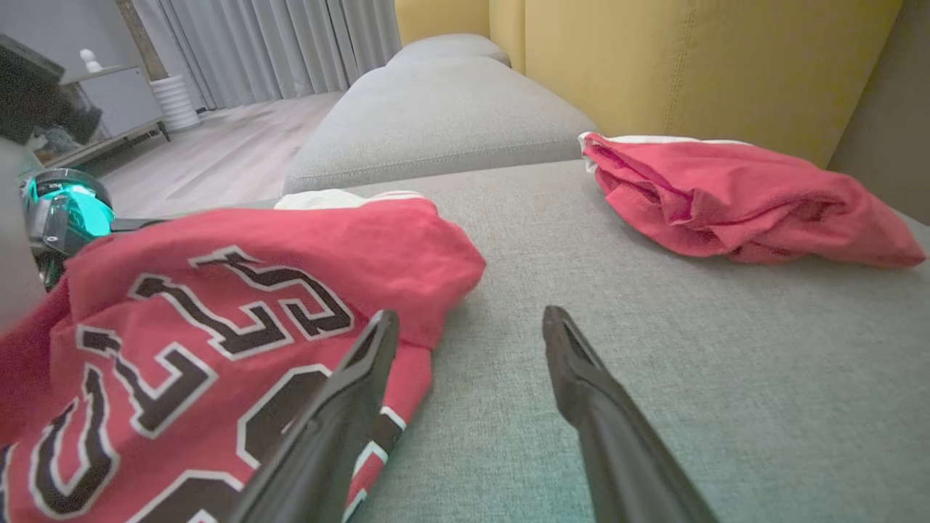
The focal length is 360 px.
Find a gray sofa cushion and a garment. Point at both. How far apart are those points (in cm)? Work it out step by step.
Gray sofa cushion: pixel (450, 115), depth ~ 61.3 cm
Garment: pixel (185, 340), depth ~ 13.5 cm
Offset across the image ~ 33.1 cm
Depth offset = 61.3 - 13.5 = 47.8 cm
Straight-line distance = sqrt(offset across the image**2 + depth offset**2) = sqrt(33.1**2 + 47.8**2) = 58.1 cm
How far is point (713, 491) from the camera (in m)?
0.121
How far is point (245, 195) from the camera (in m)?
1.428
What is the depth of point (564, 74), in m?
0.859
